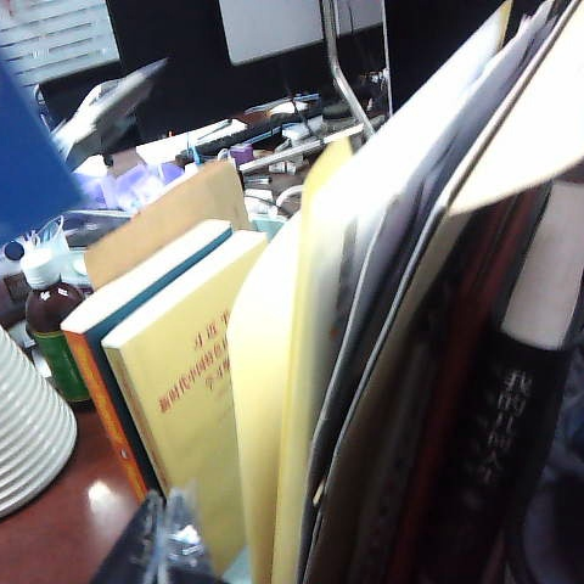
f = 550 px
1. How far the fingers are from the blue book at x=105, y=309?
~219 millimeters
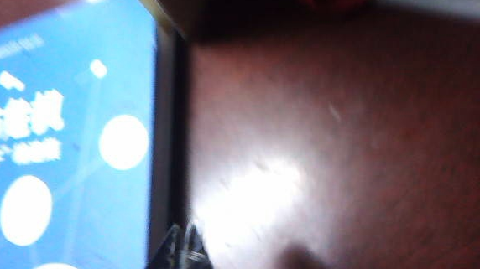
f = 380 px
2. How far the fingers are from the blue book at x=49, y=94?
~120 millimeters
